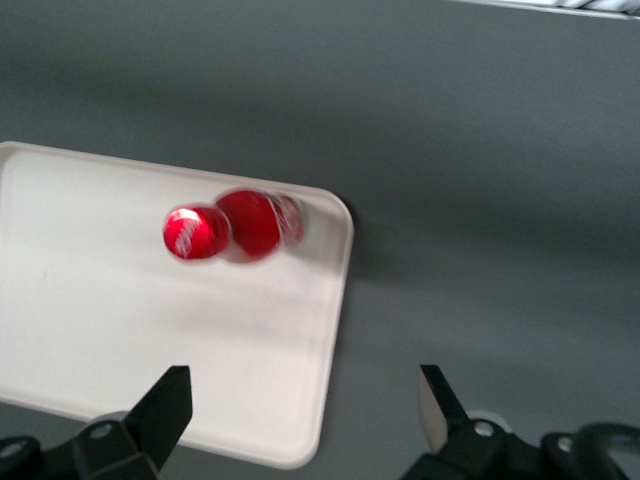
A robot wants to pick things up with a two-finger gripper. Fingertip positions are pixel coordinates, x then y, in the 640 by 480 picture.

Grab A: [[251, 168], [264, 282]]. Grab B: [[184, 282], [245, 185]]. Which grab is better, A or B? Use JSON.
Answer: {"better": "B", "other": "slips"}

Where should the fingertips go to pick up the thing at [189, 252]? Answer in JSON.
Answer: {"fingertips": [[205, 187], [214, 274]]}

